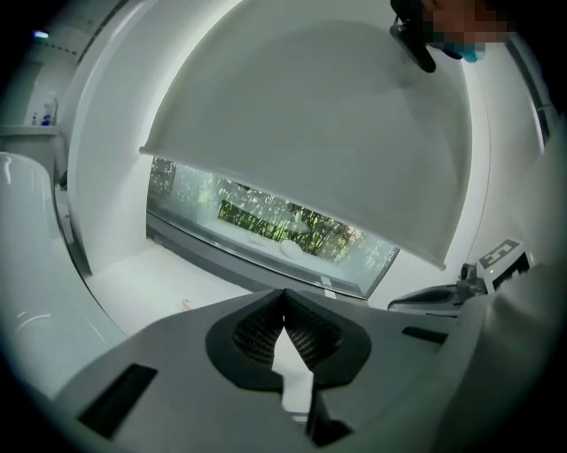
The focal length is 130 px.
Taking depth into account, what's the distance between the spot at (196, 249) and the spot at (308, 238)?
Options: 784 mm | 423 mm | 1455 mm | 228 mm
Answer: 423 mm
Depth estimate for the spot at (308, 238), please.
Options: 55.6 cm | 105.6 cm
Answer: 55.6 cm
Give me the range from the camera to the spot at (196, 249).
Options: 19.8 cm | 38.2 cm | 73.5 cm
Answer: 38.2 cm
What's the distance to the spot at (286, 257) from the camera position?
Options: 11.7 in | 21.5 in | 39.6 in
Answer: 21.5 in
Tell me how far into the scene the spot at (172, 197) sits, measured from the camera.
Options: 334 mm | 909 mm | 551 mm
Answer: 551 mm
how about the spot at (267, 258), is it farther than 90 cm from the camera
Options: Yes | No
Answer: No
